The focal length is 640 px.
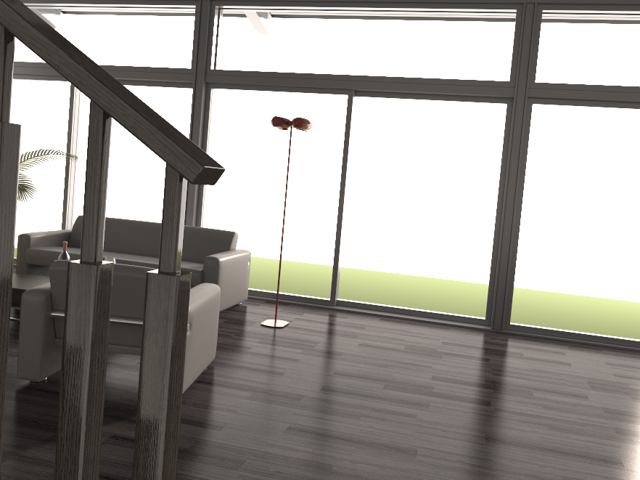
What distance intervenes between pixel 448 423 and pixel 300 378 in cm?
101

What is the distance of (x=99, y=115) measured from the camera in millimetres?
824

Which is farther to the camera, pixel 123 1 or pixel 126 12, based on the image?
pixel 126 12

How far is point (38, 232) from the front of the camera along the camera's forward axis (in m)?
6.27

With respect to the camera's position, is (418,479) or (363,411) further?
(363,411)

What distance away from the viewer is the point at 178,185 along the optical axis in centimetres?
80

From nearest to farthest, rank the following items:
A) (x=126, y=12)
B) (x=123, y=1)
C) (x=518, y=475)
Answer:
(x=518, y=475)
(x=123, y=1)
(x=126, y=12)

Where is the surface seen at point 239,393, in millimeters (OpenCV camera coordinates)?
(-467, 894, 3769)

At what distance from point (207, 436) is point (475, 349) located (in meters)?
2.90

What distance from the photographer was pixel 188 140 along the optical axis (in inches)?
32.7

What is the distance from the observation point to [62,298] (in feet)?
11.8

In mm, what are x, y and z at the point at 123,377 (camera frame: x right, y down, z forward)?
(-1176, 825, 3867)

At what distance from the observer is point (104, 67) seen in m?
7.02

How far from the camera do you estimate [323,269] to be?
9545mm

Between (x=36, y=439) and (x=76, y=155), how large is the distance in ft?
16.6

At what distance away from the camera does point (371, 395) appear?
3958mm

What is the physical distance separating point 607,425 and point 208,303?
8.05 feet

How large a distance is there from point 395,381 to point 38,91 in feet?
23.7

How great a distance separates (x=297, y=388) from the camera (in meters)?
3.97

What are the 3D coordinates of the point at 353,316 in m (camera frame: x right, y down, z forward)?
(0.33, 0.74, 6.26)

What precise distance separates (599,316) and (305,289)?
341cm

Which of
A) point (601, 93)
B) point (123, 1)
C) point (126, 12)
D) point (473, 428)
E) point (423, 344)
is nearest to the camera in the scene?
point (473, 428)

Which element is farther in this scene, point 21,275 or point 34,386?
point 21,275
